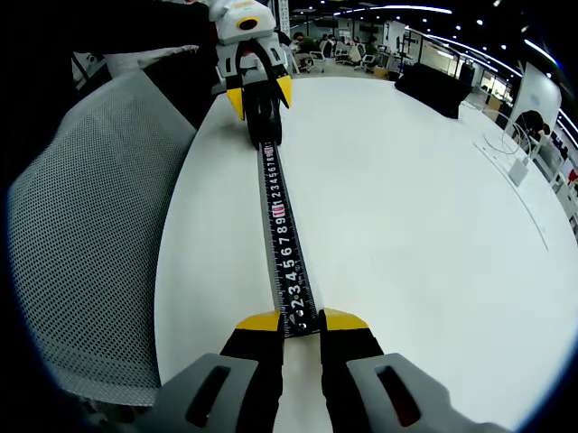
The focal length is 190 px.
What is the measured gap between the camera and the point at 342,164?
214 millimetres

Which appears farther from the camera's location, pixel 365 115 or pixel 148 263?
pixel 365 115

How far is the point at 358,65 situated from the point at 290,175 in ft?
16.15

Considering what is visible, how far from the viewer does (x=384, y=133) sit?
0.847 ft

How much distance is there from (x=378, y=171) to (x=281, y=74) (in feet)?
0.60

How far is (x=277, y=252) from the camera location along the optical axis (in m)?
0.15

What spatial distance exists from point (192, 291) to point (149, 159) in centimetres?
21.5

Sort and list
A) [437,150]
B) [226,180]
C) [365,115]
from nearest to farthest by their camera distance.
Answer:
1. [226,180]
2. [437,150]
3. [365,115]

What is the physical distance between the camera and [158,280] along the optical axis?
0.469 ft

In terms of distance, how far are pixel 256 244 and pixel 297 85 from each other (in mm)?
495

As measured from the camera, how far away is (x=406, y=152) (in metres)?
0.23

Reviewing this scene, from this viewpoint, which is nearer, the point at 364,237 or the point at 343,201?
the point at 364,237

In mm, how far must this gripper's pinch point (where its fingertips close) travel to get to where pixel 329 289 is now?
25

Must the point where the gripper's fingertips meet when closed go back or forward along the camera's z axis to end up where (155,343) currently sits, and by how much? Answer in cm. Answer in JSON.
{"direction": "back", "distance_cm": 1.8}

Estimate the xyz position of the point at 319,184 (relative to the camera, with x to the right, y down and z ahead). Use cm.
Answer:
(2.4, -3.9, 19.7)

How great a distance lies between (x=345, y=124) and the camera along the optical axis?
0.903ft

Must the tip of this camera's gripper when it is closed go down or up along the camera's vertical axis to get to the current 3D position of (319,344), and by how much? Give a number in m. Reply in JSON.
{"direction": "down", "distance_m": 0.022}

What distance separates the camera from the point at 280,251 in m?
0.15

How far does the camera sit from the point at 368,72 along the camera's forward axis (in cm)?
314.8

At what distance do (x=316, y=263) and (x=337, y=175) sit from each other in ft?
0.35

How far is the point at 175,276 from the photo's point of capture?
0.476 feet

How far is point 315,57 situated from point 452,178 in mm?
4311

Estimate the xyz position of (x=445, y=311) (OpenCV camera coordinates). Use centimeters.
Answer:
(12.3, 7.4, 10.9)

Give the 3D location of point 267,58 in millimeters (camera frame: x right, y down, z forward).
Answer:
(-39, -223, 188)

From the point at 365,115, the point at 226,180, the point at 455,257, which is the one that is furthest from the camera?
the point at 365,115

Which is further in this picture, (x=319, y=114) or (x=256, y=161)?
(x=319, y=114)

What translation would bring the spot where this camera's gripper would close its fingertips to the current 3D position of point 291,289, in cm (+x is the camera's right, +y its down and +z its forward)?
(-0.8, -1.4, 0.3)
